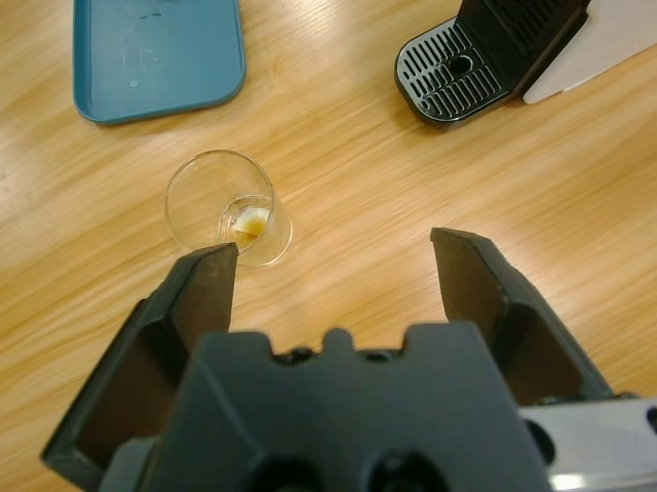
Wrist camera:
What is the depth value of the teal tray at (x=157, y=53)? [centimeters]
29.5 centimeters
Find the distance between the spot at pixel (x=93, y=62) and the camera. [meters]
0.298 meters
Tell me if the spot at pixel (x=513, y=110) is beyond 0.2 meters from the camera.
Yes
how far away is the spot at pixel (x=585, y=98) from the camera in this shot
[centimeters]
27.4 centimeters
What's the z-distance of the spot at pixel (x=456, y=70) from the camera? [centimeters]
25.9 centimeters
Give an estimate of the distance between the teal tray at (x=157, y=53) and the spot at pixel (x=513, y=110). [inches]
13.5 inches
